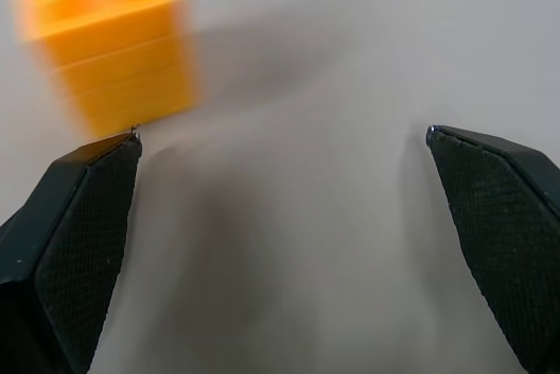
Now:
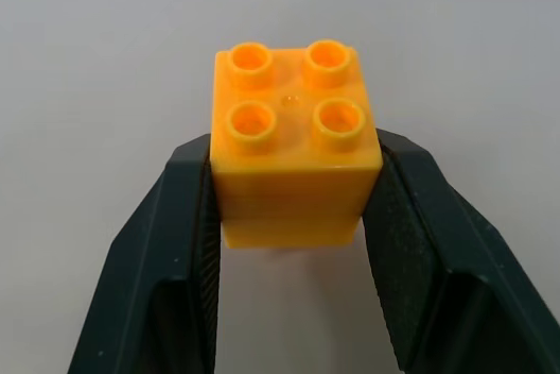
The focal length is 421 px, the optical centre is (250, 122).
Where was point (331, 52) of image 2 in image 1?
moved
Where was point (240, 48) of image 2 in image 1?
moved
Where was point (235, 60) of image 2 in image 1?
moved
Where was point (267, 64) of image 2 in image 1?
moved
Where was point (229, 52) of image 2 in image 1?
moved
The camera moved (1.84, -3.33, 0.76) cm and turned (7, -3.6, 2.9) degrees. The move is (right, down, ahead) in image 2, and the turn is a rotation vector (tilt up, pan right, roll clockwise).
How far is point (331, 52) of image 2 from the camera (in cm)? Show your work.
Match in image 1: it moved, so can't triangulate
Estimated depth ≈ 8.9 cm
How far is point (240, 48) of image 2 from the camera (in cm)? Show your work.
Match in image 1: it moved, so can't triangulate
Estimated depth ≈ 8.9 cm
